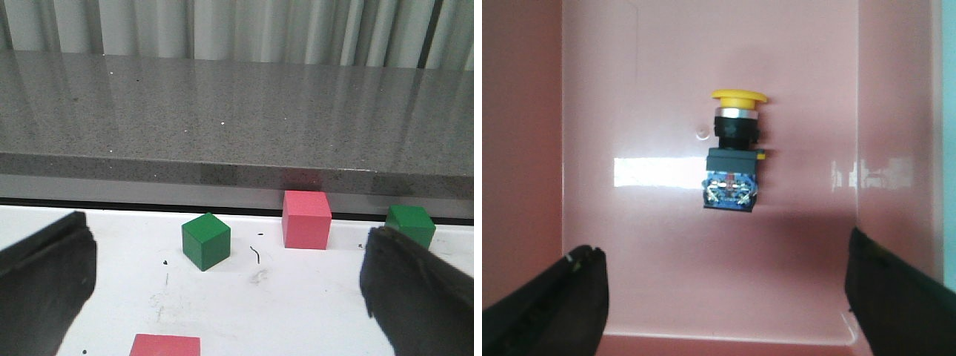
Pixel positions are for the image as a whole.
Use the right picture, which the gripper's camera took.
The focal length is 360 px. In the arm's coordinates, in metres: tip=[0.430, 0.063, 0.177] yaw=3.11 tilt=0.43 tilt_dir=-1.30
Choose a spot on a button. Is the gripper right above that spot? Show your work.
Button: at (733, 152)
Going straight down, the gripper lands at: (752, 222)
Gap right in the picture ≈ -0.009 m
Gap up in the picture ≈ 0.049 m
Picture right, in the arm's axes = (cos(yaw), sin(yaw)) = (cos(3.11), sin(3.11)) = (-1.000, 0.032)
Picture up, in the arm's axes = (-sin(yaw), cos(yaw)) = (-0.032, -1.000)
Move = gap right * picture right + gap up * picture up = -0.009 * (-1.000, 0.032) + 0.049 * (-0.032, -1.000) = (0.007, -0.049) m
Target = tip + move = (0.430, 0.063) + (0.007, -0.049) = (0.437, 0.014) m
Length of the move = sqrt(0.007^2 + (-0.049)^2) = 0.049 m
Lined up (within 0.02 m)? 0.049 >= 0.02, so no
